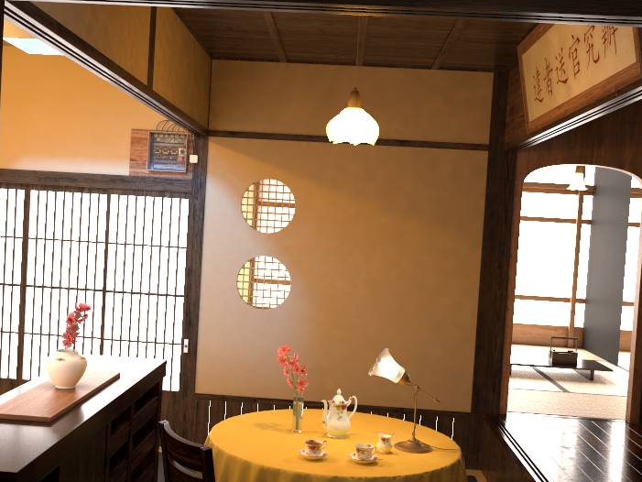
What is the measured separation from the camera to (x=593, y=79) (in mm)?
3922

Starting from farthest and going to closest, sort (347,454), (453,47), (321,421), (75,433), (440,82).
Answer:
(440,82), (453,47), (321,421), (347,454), (75,433)

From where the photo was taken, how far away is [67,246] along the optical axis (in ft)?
27.4

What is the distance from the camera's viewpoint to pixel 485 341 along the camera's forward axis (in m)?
6.23

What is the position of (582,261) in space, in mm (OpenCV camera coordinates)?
(4647, 371, 14635)

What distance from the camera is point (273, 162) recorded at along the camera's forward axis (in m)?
6.26

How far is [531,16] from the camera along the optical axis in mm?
2386

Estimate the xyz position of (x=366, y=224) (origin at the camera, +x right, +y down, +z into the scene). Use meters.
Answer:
(0.35, -0.12, 6.25)

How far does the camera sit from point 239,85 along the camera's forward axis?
246 inches

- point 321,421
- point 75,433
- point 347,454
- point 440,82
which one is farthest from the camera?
point 440,82

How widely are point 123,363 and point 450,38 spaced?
112 inches

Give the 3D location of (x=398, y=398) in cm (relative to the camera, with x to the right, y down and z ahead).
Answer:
(60, 121, 627)

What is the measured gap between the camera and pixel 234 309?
6.29 m

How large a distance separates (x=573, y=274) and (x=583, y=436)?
493 cm

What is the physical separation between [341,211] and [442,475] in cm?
279

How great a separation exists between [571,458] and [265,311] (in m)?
2.46

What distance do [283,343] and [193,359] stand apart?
72cm

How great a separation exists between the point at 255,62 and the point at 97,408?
11.6 ft

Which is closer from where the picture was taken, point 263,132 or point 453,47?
point 453,47

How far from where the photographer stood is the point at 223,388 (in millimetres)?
6299

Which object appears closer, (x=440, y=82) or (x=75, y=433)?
(x=75, y=433)

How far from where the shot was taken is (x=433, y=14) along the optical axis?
7.95 ft
